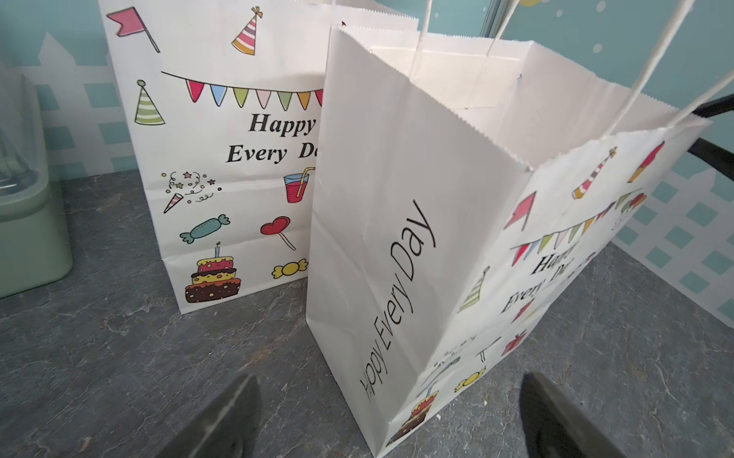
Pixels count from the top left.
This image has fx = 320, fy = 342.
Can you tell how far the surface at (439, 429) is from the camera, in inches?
11.6 inches
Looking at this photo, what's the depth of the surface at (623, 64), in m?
0.521 meters
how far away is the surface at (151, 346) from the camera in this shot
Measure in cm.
30.8 centimeters
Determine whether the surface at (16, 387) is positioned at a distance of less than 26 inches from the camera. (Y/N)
Y
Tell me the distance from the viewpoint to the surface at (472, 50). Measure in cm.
22.0 centimeters
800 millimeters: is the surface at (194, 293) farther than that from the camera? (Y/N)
N
